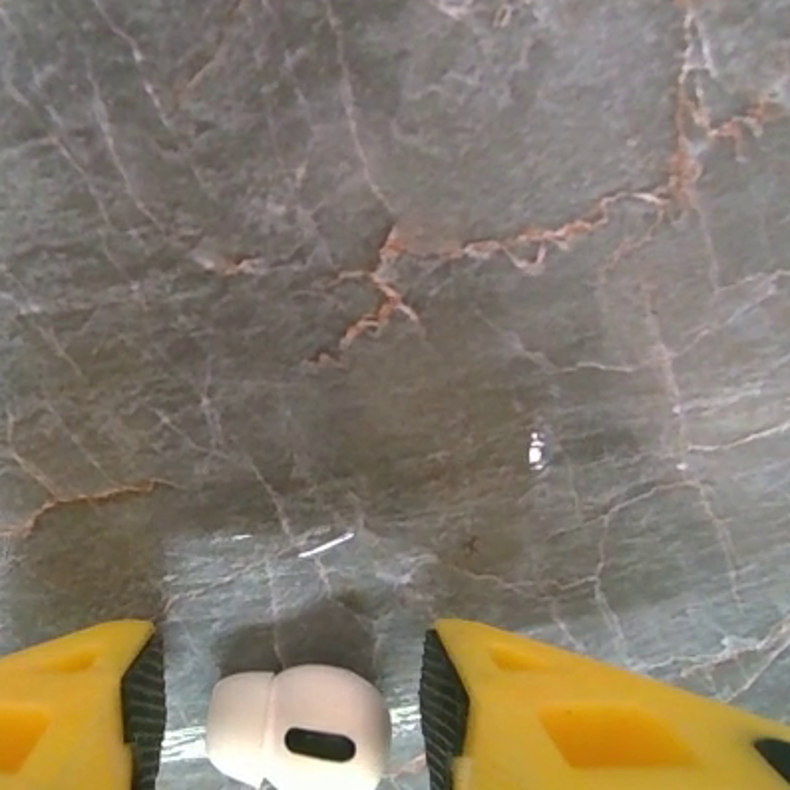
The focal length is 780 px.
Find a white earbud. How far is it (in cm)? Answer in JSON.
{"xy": [307, 727], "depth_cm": 8.7}
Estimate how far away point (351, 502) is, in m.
0.09
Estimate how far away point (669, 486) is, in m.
0.09
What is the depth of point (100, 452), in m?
0.09
